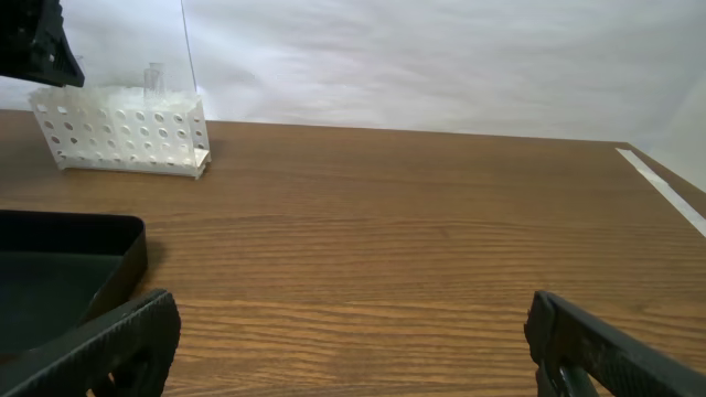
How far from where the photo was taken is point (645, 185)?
20.93 inches

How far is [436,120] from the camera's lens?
62.5 centimetres

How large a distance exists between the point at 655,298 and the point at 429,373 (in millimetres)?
251

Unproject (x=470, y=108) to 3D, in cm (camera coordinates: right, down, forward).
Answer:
(20.3, -15.9, 61.3)

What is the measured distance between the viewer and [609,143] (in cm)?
65.5

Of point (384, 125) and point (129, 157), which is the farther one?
point (384, 125)

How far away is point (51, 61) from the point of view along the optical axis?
0.343 metres

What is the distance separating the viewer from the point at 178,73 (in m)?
0.562

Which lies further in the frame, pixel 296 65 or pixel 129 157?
pixel 296 65

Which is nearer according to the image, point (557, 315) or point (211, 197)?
point (557, 315)

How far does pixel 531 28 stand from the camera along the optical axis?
53.8 centimetres

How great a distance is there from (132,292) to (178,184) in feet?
0.579

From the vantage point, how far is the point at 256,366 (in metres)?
0.260

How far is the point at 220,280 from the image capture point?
1.066 feet

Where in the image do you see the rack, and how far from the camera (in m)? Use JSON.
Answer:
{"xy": [122, 137], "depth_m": 0.427}

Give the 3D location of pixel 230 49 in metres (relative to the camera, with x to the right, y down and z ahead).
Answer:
(-0.184, -0.232, 0.546)

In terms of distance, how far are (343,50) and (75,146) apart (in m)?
0.381

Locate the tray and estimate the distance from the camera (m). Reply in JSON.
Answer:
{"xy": [66, 265], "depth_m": 0.325}

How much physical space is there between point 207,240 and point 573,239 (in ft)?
1.324
